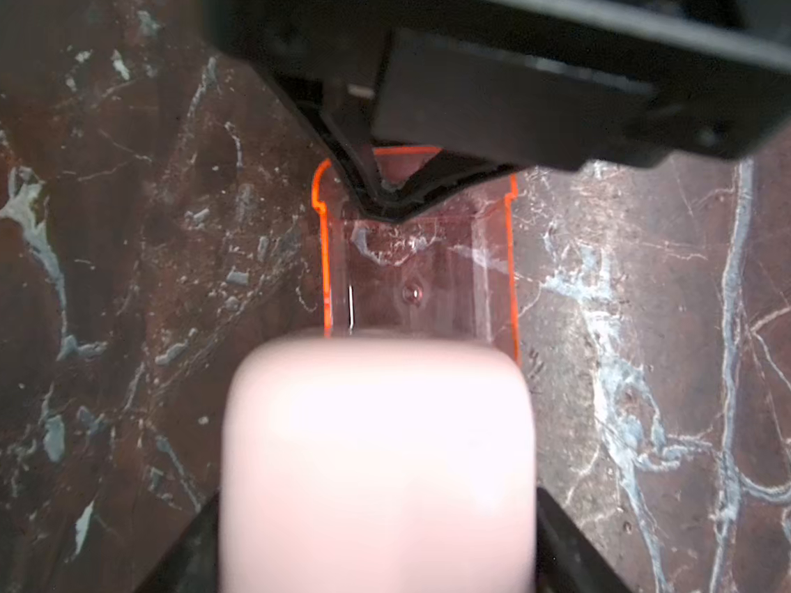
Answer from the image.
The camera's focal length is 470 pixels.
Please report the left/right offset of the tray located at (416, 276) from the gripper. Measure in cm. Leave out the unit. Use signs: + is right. 1.2
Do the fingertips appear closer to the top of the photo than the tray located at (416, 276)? no
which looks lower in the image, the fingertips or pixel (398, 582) pixel (398, 582)
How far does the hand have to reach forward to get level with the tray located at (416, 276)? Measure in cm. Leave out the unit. 7.3
